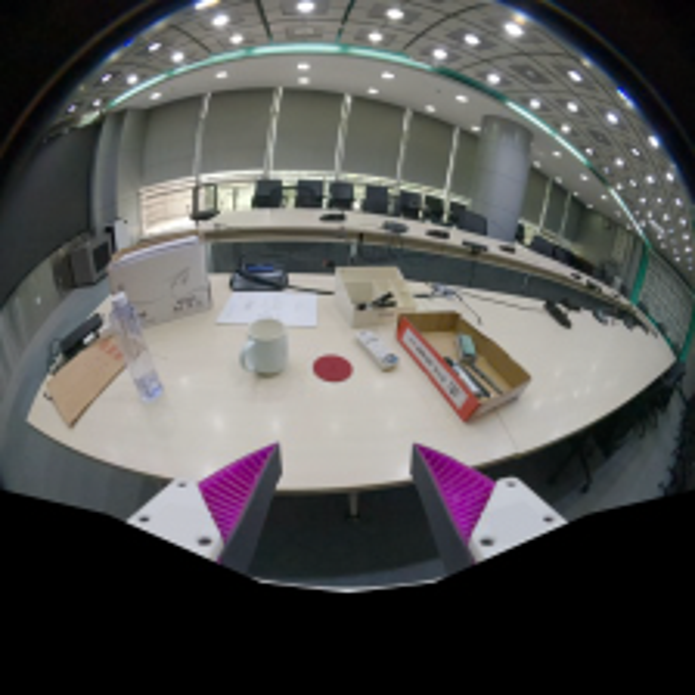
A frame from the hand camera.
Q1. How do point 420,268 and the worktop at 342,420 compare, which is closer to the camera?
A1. The worktop at 342,420

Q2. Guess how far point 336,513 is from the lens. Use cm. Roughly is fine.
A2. 105 cm

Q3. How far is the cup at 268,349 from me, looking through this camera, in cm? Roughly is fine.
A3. 53 cm

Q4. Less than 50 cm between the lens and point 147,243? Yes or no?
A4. No

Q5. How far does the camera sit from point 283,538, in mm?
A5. 916 mm

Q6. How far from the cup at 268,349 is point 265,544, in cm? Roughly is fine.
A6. 93 cm

